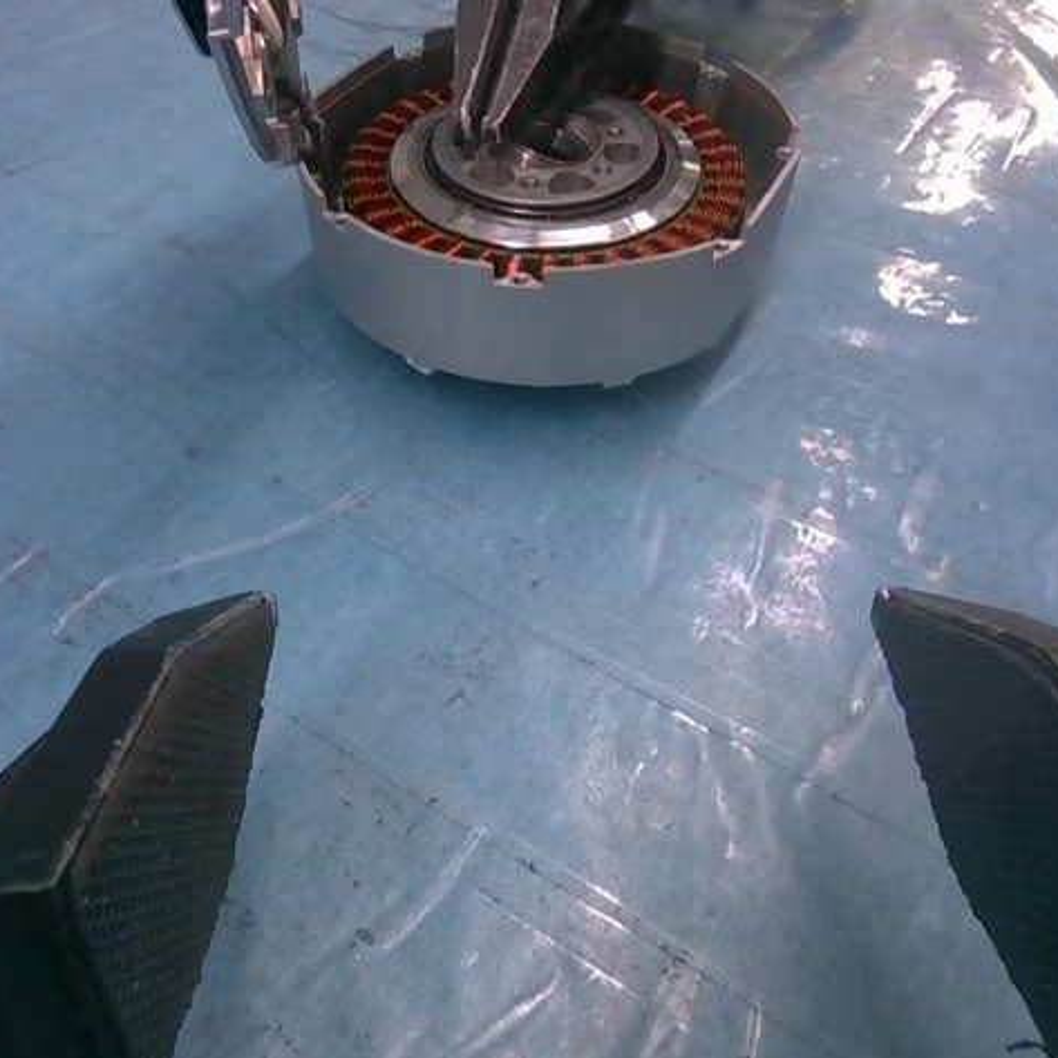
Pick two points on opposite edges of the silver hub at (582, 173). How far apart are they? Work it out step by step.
Physical span: about 5.8 cm
Edges: (396, 189), (699, 164)
Span in the image = sqrt((699 - 396)^2 + (189 - 164)^2) = 304 px
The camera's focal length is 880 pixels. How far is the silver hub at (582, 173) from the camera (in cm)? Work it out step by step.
Distance = focal length * physical span / span in the image = 880 * 5.8 / 304 = 16.8 cm
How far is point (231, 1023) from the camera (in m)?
0.108
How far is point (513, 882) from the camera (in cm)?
11.8
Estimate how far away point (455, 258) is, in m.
0.140
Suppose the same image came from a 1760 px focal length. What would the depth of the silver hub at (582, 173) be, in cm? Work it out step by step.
Distance = focal length * physical span / span in the image = 1760 * 5.8 / 304 = 33.6 cm
